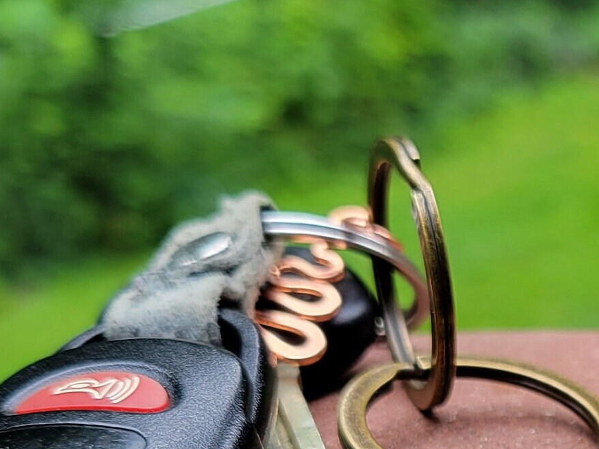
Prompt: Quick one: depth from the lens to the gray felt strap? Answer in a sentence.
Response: It's about 9.4 inches away.

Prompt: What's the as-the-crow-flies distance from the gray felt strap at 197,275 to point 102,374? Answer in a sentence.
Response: I'd say 1.0 inches.

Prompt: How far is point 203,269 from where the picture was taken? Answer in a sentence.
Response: I'd say 9.5 inches.

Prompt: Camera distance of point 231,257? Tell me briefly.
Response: 9.5 inches from the camera.

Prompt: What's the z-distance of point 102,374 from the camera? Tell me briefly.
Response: Approximately 8.7 inches.

